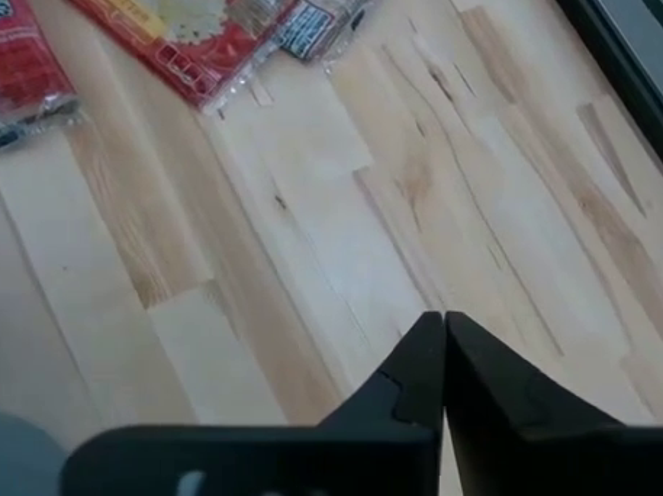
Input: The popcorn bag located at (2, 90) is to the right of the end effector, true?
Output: No.
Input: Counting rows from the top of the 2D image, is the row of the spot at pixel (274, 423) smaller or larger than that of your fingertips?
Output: Larger.
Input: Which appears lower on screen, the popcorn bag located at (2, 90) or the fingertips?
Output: The fingertips.
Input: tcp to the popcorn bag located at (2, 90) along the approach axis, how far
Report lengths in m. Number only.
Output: 0.202
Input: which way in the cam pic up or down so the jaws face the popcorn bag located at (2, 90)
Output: up
